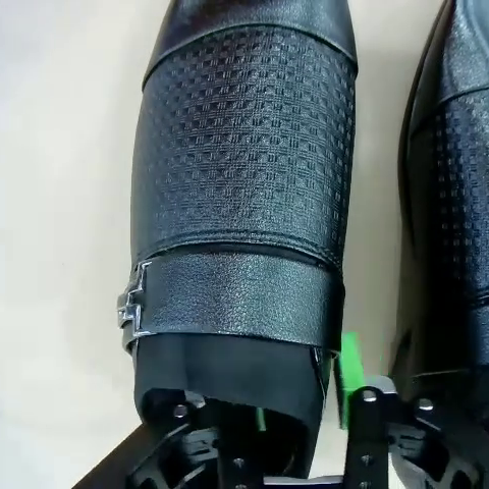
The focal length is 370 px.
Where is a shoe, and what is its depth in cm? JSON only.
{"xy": [231, 303], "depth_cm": 9.0}
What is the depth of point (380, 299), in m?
0.193
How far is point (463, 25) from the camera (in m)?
0.119
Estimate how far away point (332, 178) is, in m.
0.113
